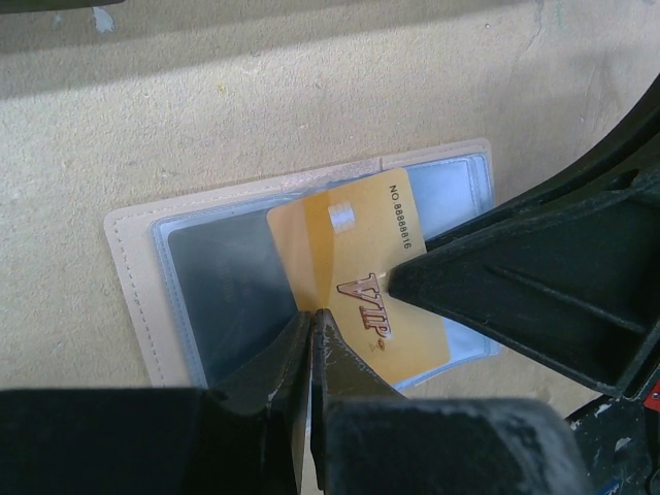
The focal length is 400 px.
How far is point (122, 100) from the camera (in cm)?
12.1
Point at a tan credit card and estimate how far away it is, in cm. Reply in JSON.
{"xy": [340, 237], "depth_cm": 14.7}
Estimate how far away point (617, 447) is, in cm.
27.0
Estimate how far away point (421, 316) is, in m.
0.162
